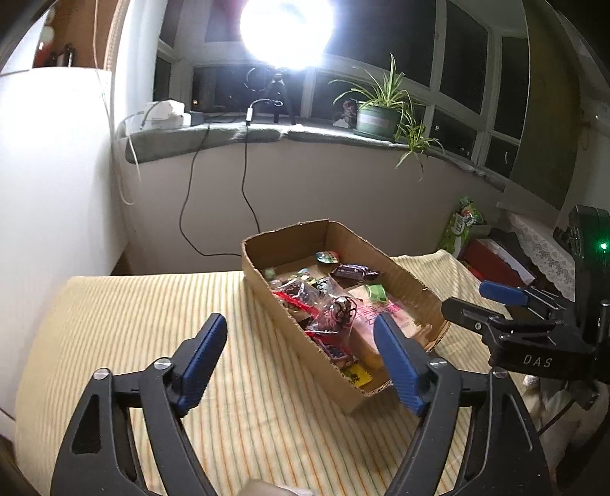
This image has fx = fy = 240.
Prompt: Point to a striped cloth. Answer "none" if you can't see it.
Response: (152, 324)

